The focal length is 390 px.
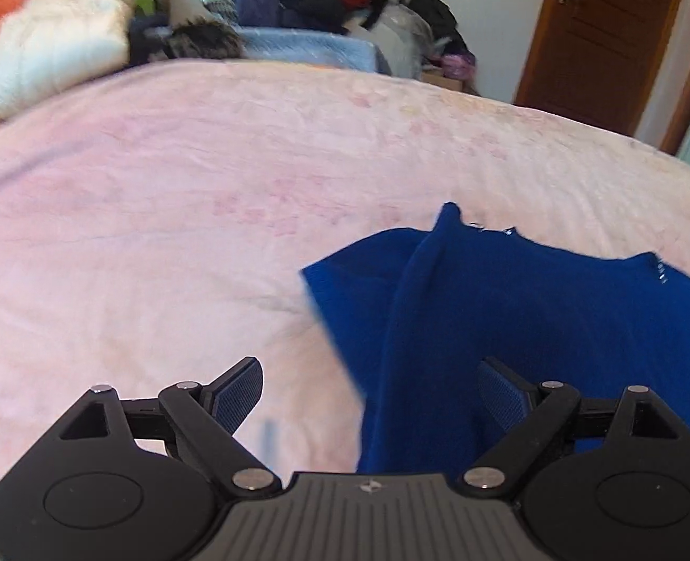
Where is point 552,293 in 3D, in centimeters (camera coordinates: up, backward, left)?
(-0.9, -24.5, -14.2)

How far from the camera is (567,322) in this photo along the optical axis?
8.91 inches

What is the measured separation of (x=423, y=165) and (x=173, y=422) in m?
0.347

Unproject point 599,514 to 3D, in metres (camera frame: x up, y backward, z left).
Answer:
(-0.038, -0.044, -0.039)

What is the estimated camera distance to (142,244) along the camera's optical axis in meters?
0.245

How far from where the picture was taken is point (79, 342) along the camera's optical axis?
18.4cm

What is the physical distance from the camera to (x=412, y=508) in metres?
0.054

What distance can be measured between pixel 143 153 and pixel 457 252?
0.296m

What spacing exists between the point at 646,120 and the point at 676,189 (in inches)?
84.98

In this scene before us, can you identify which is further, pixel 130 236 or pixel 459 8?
pixel 459 8

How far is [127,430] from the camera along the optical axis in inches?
2.94

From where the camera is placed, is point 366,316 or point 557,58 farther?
point 557,58

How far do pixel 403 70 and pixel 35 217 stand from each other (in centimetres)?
174.1

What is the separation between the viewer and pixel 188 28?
0.569 meters

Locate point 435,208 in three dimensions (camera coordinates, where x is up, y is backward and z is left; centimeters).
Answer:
(6.0, -31.9, -7.5)

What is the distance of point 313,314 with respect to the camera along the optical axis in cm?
22.6

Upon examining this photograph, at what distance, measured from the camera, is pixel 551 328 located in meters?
0.219

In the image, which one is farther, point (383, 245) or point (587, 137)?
point (587, 137)

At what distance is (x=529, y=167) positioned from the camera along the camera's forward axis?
1.375 ft

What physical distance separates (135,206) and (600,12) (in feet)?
8.397

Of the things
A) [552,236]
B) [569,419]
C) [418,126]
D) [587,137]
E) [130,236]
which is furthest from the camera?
[587,137]

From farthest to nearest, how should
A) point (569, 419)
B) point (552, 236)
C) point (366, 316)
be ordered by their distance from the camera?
point (552, 236)
point (366, 316)
point (569, 419)

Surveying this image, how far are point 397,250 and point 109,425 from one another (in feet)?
0.661
